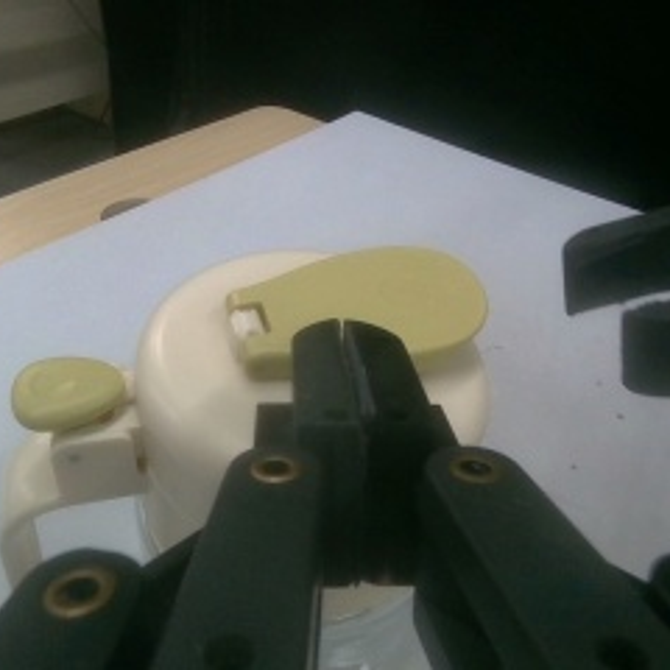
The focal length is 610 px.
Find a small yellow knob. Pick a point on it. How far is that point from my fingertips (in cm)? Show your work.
Where the fingertips would meet: pixel (337, 369), depth ≈ 11.2 cm
Small yellow knob: pixel (68, 389), depth ≈ 11.8 cm
Ahead = object depth − fingertip depth = 11.8 − 11.2 = 0.6 cm
Right of the fingertips ≈ -5.2 cm
Down from the fingertips ≈ 0.4 cm
Distance = √(ahead² + right² + down²) = √(0.6² + (-5.2)² + 0.4²) = 5.2 cm
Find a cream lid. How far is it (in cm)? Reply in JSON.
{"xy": [194, 347], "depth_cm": 11.1}
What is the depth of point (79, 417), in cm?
11.7
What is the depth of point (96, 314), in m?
0.308
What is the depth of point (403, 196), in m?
0.436
